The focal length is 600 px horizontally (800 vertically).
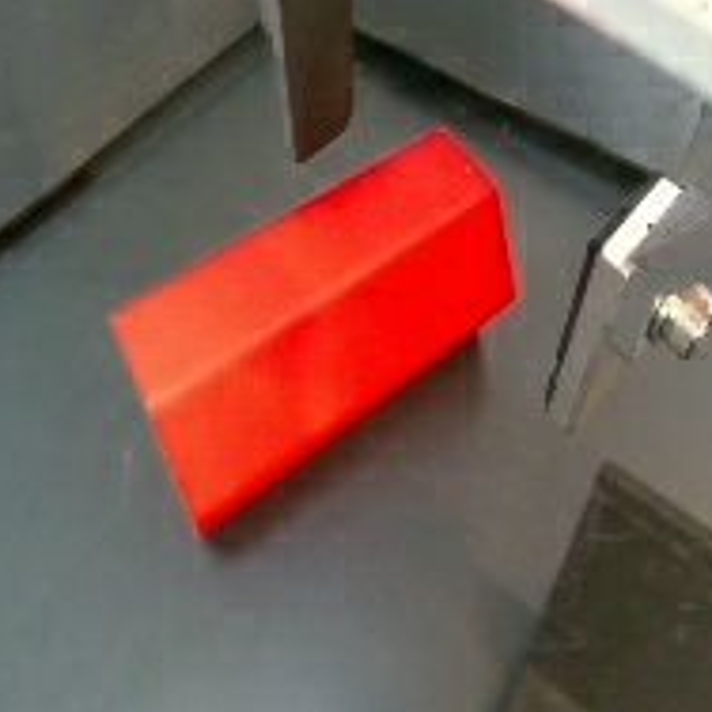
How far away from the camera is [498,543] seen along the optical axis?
0.524 feet

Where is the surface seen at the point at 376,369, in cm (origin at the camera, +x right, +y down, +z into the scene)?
(0.6, 0.3, 15.5)

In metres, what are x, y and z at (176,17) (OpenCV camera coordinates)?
(-0.076, -0.108, 0.257)

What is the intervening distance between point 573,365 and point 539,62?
0.147 meters

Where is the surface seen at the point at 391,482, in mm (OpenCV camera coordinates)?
(11, 27, 170)

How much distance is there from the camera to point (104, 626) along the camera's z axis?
0.154 metres

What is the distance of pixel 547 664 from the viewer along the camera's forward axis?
13.5cm

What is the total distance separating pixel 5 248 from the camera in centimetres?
22.4

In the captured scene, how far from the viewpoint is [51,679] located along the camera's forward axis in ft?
0.486

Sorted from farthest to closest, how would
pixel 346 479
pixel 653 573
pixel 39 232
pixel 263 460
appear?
pixel 39 232, pixel 346 479, pixel 263 460, pixel 653 573

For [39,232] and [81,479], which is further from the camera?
[39,232]

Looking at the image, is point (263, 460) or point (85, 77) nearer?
point (263, 460)

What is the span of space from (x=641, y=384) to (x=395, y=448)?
8.1cm

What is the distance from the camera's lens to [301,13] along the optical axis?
150mm

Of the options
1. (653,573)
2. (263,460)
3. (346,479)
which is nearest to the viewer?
(653,573)

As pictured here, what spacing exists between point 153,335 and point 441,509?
0.083m

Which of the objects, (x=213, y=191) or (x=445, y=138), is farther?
(x=213, y=191)

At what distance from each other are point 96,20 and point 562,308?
0.644 feet

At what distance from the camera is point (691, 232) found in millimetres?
95

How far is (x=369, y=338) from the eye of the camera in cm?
15.2

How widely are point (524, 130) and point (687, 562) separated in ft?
0.538

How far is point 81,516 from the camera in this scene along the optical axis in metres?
0.169

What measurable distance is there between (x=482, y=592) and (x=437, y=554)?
0.046 feet
